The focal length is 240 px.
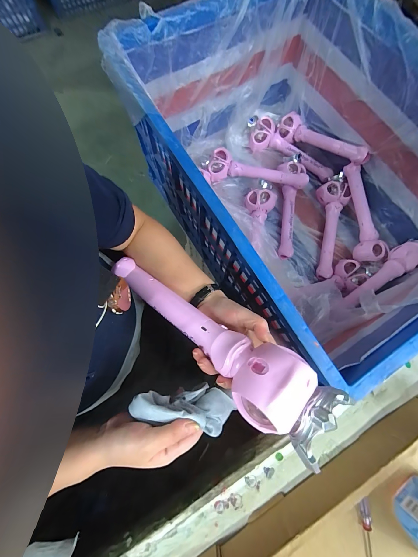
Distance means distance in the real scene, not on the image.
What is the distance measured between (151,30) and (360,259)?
0.79 m

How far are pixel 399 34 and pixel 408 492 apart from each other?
2.747 feet

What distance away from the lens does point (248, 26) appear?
0.58m

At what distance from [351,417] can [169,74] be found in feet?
2.69

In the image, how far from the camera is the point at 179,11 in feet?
1.64

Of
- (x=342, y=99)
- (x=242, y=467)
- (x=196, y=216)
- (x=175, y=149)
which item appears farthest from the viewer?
(x=342, y=99)

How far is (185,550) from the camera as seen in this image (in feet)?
1.03

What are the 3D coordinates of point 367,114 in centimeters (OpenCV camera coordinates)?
(43.3, -45.1, 65.4)

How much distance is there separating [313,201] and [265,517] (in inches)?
32.87

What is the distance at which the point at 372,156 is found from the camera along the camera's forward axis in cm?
69.9

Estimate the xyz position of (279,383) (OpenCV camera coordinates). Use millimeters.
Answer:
(64, 95, 215)

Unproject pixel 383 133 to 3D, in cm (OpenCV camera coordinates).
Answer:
(47.2, -39.4, 64.6)

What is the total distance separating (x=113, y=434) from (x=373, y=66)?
37.01 inches

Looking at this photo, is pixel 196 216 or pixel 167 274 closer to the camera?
pixel 167 274

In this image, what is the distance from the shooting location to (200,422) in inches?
10.53

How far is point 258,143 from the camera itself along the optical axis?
2.810ft

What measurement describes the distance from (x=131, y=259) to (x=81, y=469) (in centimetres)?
27.6

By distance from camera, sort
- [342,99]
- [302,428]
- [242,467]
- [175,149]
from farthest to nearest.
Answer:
[342,99] → [175,149] → [242,467] → [302,428]

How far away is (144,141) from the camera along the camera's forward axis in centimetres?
66.2

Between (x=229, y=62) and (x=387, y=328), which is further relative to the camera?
(x=229, y=62)

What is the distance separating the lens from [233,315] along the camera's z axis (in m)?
0.31

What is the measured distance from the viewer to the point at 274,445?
0.34 metres
